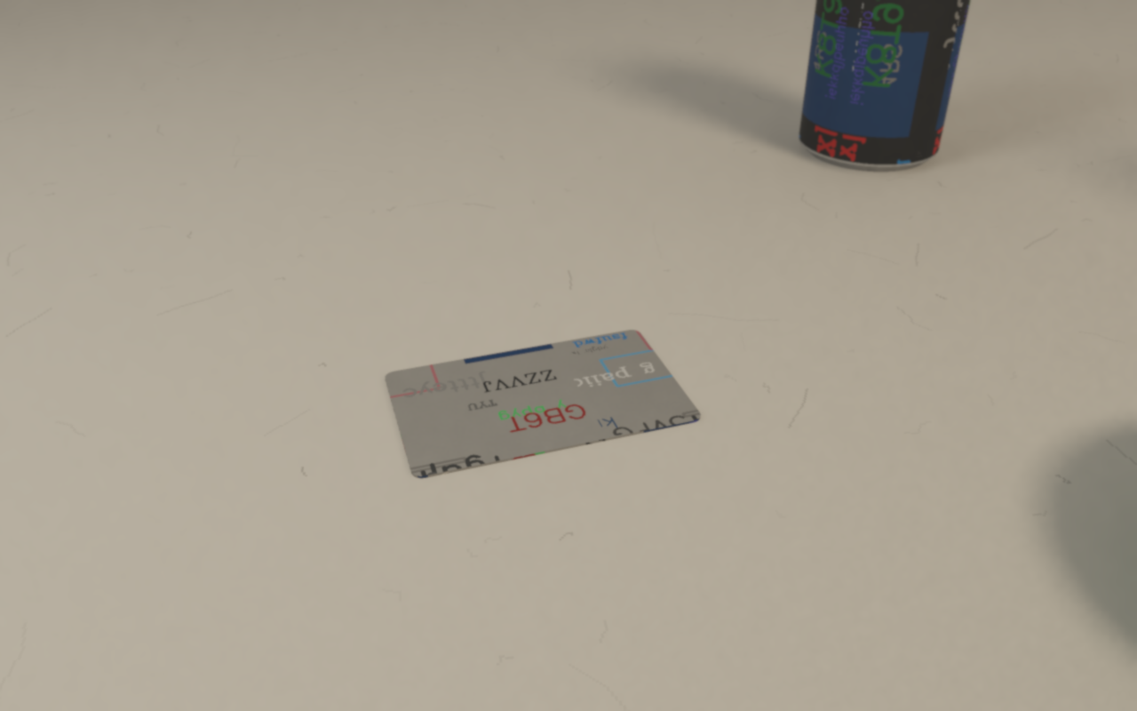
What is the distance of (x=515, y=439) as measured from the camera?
26.9cm

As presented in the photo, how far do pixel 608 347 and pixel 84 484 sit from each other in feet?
0.520

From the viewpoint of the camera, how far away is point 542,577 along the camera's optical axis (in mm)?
225

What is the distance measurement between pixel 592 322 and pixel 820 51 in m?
0.194

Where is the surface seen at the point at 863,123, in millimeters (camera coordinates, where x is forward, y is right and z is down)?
(425, 133, -104)

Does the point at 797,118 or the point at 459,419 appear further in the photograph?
the point at 797,118

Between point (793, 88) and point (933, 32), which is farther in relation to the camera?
point (793, 88)

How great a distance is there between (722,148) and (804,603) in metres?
0.295

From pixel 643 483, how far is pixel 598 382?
48 millimetres

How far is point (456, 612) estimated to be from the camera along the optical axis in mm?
216

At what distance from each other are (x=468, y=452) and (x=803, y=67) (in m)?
0.416

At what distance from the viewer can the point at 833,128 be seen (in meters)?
0.434

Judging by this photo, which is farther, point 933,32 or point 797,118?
point 797,118

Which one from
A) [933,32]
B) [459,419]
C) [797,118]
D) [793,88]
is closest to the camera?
[459,419]

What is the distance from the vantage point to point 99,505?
0.813 feet

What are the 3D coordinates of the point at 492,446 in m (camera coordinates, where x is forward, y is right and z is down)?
(0.266, -0.021, 0.026)

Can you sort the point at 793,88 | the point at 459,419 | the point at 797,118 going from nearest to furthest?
the point at 459,419 → the point at 797,118 → the point at 793,88

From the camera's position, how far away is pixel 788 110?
0.514m

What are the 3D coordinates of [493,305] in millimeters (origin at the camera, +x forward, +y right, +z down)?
(336, -27, -18)

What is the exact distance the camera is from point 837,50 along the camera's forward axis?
0.418 m

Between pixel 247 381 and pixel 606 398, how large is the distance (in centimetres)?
11.3

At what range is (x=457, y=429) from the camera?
0.273 m

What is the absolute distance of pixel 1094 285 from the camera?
1.130ft
